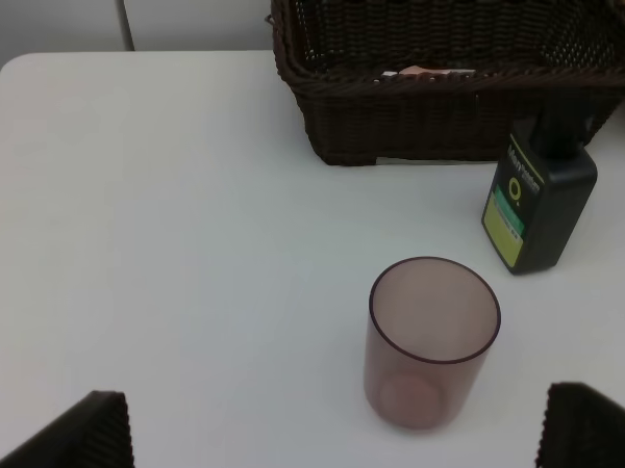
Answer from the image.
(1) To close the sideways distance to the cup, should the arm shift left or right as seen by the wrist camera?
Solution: right
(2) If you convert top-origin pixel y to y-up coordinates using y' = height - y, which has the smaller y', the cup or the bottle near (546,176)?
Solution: the cup
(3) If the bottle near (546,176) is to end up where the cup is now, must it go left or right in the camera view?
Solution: left
